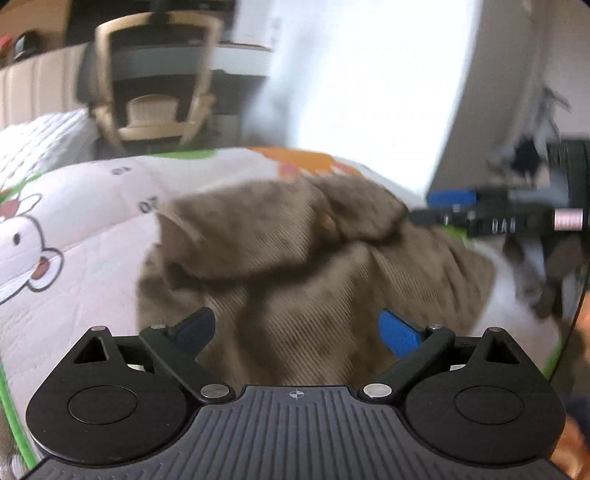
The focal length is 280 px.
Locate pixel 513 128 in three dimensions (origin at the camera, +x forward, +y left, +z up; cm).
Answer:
(80.0, -90.4, 48.1)

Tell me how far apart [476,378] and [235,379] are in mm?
145

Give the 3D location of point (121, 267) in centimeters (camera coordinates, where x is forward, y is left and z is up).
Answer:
(24.0, 17.6, -2.3)

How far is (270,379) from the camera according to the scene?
6.38 inches

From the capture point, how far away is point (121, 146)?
84.8 cm

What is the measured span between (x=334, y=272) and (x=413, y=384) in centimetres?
16.5

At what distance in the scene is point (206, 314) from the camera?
0.399 ft

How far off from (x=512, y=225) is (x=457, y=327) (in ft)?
0.34

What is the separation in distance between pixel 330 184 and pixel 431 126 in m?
0.58

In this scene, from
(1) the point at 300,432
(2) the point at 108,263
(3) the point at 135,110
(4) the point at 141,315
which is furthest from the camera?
(3) the point at 135,110

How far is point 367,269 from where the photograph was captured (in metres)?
0.23

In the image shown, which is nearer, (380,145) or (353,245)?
(353,245)

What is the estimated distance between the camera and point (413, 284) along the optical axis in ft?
0.78

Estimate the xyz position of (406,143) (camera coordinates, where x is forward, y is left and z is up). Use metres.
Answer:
(0.771, -0.345, 0.315)

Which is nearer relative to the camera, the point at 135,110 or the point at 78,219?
the point at 78,219

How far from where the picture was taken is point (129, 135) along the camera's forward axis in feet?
2.77

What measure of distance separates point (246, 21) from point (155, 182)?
162.3cm

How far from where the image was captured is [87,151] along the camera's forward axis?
64.7cm

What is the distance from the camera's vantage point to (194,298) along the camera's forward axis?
0.20 metres

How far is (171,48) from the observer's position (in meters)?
0.74

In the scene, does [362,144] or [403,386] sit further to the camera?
[362,144]

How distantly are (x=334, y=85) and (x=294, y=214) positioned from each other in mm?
1004

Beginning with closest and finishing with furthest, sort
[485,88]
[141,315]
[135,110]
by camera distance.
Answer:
[141,315] < [485,88] < [135,110]
